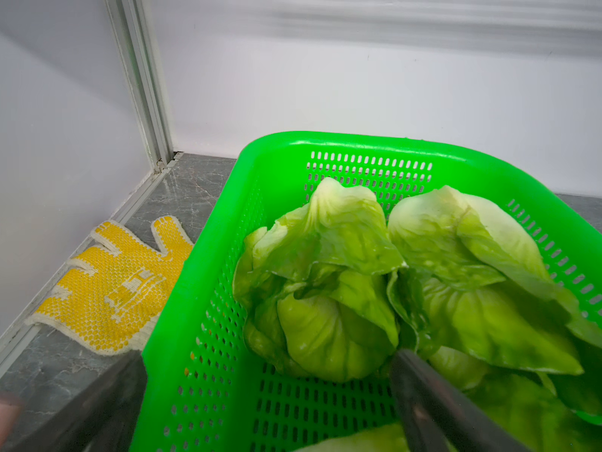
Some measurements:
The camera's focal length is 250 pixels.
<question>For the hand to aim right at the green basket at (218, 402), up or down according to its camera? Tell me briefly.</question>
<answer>Head down to aim at the green basket.</answer>
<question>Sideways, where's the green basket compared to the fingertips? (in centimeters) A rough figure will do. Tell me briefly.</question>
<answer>About 3 cm to the left.</answer>
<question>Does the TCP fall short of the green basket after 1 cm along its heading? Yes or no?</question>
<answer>Yes.</answer>
